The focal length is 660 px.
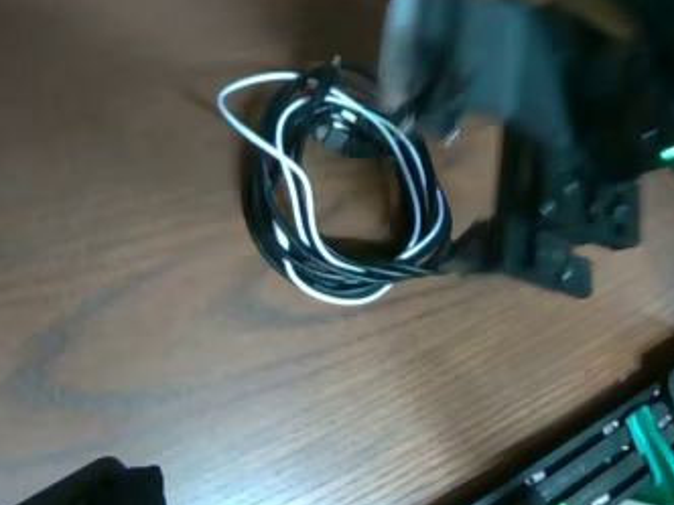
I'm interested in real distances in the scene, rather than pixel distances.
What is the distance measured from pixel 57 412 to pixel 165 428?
2.06 inches

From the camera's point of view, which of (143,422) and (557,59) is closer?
(557,59)

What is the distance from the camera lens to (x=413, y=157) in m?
0.40

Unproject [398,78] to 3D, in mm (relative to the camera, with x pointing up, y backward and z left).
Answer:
(65, -246, -24)

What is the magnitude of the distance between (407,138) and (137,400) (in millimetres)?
212

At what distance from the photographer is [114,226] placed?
14.64 inches

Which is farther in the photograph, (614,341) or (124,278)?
(614,341)

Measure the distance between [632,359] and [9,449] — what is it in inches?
15.87

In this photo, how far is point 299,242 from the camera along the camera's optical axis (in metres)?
0.38

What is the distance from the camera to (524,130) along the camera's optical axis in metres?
0.26

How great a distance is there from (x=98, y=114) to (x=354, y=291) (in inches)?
6.74

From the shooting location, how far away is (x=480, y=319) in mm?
435

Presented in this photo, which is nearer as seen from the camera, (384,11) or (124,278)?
(124,278)

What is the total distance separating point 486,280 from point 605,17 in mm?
252

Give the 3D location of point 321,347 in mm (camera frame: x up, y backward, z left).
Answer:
(-57, -398, 8)

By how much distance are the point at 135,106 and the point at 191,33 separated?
57 mm

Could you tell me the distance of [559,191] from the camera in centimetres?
25.6

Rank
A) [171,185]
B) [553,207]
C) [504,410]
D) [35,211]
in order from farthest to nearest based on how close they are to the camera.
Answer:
[504,410], [171,185], [35,211], [553,207]

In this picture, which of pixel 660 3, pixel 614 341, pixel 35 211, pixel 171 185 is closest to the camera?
pixel 660 3

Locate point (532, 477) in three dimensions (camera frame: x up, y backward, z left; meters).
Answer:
(-0.145, -0.410, -0.126)

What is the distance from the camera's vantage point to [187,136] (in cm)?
39.2

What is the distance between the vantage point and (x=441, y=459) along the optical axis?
412mm

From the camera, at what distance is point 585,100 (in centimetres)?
25.6
